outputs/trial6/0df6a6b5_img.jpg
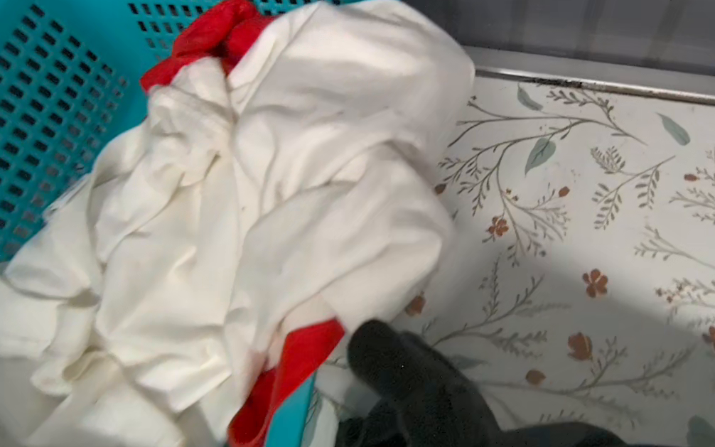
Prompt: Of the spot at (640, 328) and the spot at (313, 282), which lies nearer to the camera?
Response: spot at (313, 282)

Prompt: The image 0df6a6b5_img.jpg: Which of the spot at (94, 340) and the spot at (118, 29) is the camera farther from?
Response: spot at (118, 29)

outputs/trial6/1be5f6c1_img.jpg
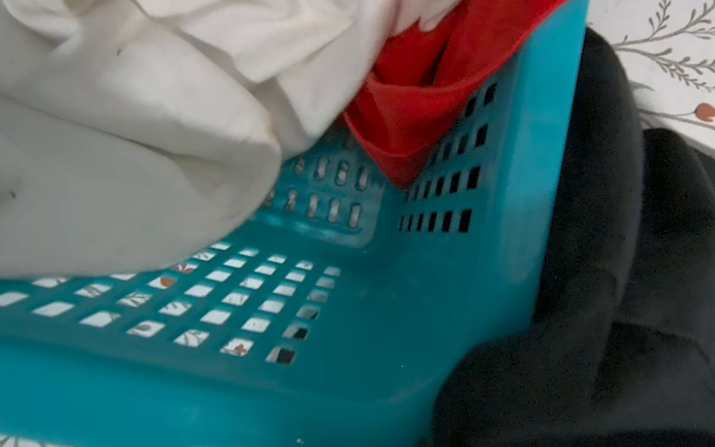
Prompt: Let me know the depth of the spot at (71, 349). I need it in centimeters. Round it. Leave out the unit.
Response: 11

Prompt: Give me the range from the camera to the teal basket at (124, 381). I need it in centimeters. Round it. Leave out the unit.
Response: 10

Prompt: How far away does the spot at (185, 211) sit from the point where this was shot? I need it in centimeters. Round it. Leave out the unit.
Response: 17

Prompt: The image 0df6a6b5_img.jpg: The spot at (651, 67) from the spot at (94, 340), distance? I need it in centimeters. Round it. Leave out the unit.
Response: 43

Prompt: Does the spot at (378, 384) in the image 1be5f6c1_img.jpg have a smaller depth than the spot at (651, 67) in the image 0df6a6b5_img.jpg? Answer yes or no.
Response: Yes.

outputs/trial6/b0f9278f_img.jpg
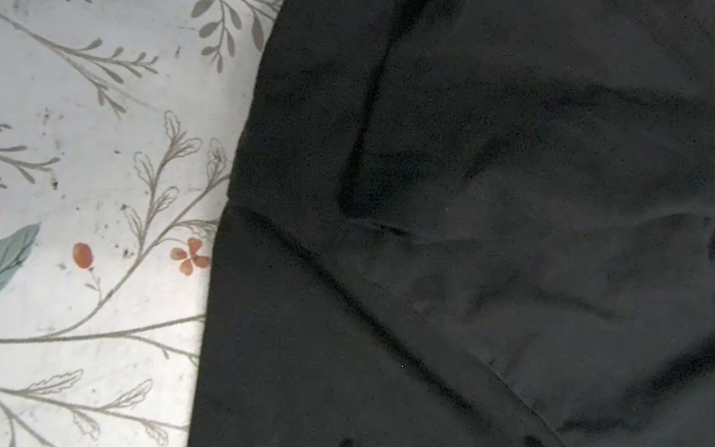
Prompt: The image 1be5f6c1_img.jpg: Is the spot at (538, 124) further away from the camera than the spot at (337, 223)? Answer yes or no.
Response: No.

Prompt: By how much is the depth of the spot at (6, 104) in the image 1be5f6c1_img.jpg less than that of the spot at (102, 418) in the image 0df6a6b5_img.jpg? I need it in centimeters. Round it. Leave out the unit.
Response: 11

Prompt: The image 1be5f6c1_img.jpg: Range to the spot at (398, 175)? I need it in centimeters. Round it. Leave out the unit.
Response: 17

